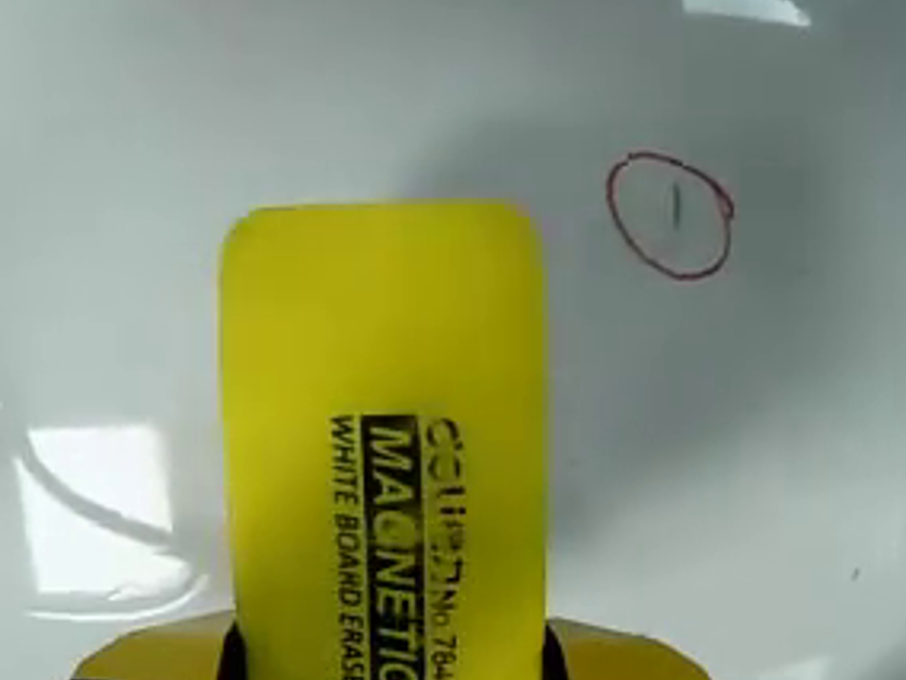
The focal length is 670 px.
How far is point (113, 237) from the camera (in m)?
0.179
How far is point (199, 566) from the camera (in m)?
0.182
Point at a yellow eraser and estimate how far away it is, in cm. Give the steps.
Position in the image: (387, 320)
Edge pixels: (231, 523), (543, 523)
Size in the image = 543 - 231 = 312 px
Actual size ≈ 4.3 cm
Distance = focal length * actual size / size in the image = 670 * 4.3 / 312 = 9.2 cm
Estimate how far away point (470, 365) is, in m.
0.090
